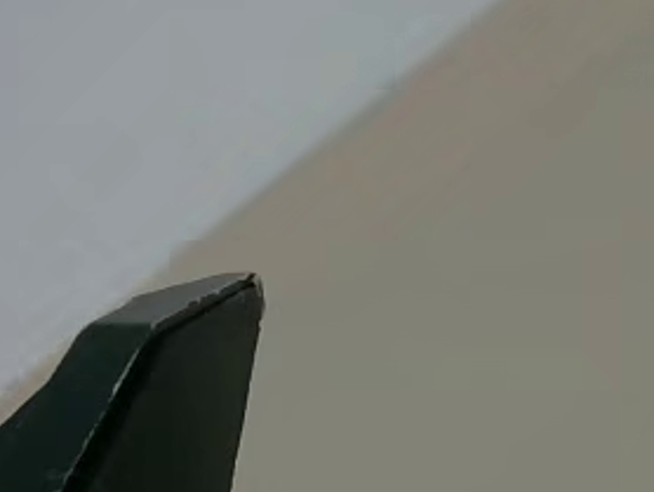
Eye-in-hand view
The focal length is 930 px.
<question>Do you think the surface at <165, 424> or the surface at <198, 255> is closer to the camera?</question>
<answer>The surface at <165, 424></answer>
<question>Is the distance from the camera to the surface at <285, 133> smaller than the distance from the camera to the surface at <194, 333>?</question>
<answer>No</answer>
<question>What depth does the camera see the surface at <5, 490> at?</question>
<answer>About 0.065 metres</answer>
<question>Check whether the distance from the camera to the surface at <163, 368> exceeds 0.16 metres.</question>
<answer>No</answer>
<question>Report the depth value at the surface at <97, 408>.</question>
<answer>About 0.070 metres</answer>
<question>How far apart are the surface at <194, 333> and the surface at <5, 490> in real space, point to point?</question>
<answer>About 0.023 metres</answer>
